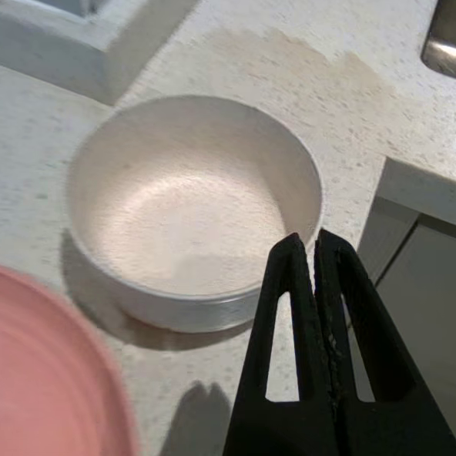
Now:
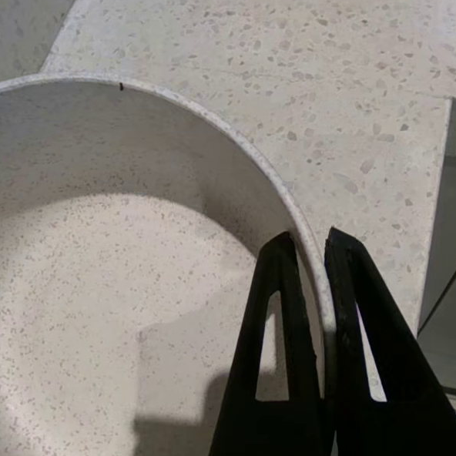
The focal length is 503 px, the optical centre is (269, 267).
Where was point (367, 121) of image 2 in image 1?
[337, 156]
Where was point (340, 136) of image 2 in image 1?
[321, 161]
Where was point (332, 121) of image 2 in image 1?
[318, 152]
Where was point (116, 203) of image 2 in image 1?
[197, 157]
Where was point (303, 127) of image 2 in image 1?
hidden
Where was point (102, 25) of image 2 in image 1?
[183, 62]
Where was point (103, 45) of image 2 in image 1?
[182, 74]
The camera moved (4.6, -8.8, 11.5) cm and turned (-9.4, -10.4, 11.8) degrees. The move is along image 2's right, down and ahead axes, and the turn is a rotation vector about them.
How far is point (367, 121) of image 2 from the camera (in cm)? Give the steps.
Same point in image 1: (337, 156)
Lens distortion: small
With the camera's turn undone = (337, 156) rotated by (9.4, 10.4, -11.8) degrees = (403, 36)
Parallax in y = 36 - 121 = -85 px
Pixels from centre = 36 - 267 = -231 px
Depth = (focal length * move down - pixels from centre * move ahead) / parallax = (503 * (-8.8) - (-231) * 11.5) / (-85) = (-4426.4 - (-2656.5)) / (-85) = -1769.9 / (-85) = 20.8 cm
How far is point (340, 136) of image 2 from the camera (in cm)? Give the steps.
Same point in image 1: (321, 161)
Lens distortion: small
With the camera's turn undone = (321, 161) rotated by (9.4, 10.4, -11.8) degrees = (387, 47)
Parallax in y = 47 - 136 = -89 px
Pixels from centre = 47 - 267 = -220 px
Depth = (focal length * move down - pixels from centre * move ahead) / parallax = (503 * (-8.8) - (-220) * 11.5) / (-89) = (-4426.4 - (-2530)) / (-89) = -1896.4 / (-89) = 21.3 cm
